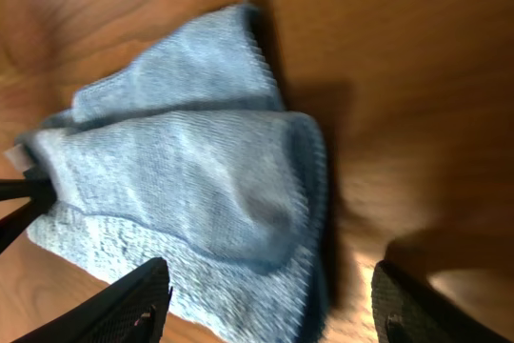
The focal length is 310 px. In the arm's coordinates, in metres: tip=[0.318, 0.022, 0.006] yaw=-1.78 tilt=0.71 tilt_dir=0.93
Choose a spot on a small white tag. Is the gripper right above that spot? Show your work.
Small white tag: at (18, 157)
Going straight down, the gripper lands at: (279, 277)
Error right in the image ≈ -0.272 m
Error up in the image ≈ 0.019 m
Image right, in the arm's axes = (cos(yaw), sin(yaw)) = (cos(-1.78), sin(-1.78)) = (-0.208, -0.978)
Image up, in the arm's axes = (-sin(yaw), cos(yaw)) = (0.978, -0.208)
Move = error right × image right + error up × image up = -0.272 × (-0.208, -0.978) + 0.019 × (0.978, -0.208) = (0.075, 0.262) m
Target = tip + move = (0.318, 0.022) + (0.075, 0.262) = (0.393, 0.284) m
Length of the move = √(0.075² + 0.262²) = 0.273 m
Lined up (within 0.02 m)? 0.273 ≥ 0.02, so no
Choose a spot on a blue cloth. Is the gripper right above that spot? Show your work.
Blue cloth: at (183, 165)
Going straight down, the gripper lands at: (279, 277)
Error right in the image ≈ -0.059 m
Error up in the image ≈ 0.030 m
Image right, in the arm's axes = (cos(yaw), sin(yaw)) = (cos(-1.78), sin(-1.78)) = (-0.208, -0.978)
Image up, in the arm's axes = (-sin(yaw), cos(yaw)) = (0.978, -0.208)
Move = error right × image right + error up × image up = -0.059 × (-0.208, -0.978) + 0.030 × (0.978, -0.208) = (0.042, 0.051) m
Target = tip + move = (0.318, 0.022) + (0.042, 0.051) = (0.360, 0.073) m
Length of the move = √(0.042² + 0.051²) = 0.066 m
Lined up (within 0.02 m)? 0.066 ≥ 0.02, so no
